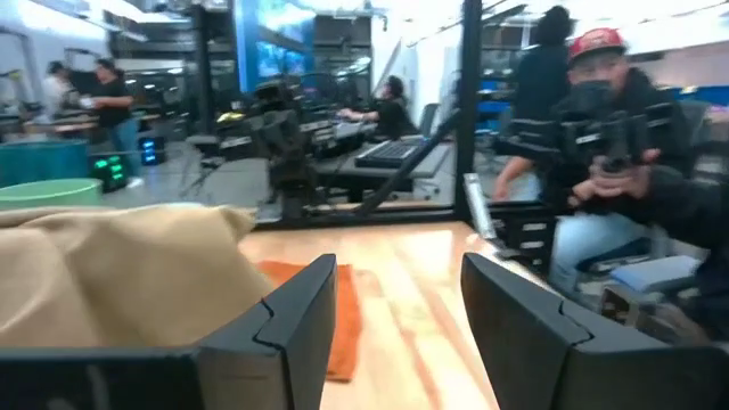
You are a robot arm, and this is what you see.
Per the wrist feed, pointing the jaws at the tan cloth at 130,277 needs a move down.
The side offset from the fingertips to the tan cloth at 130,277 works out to 14.4 centimetres to the left.
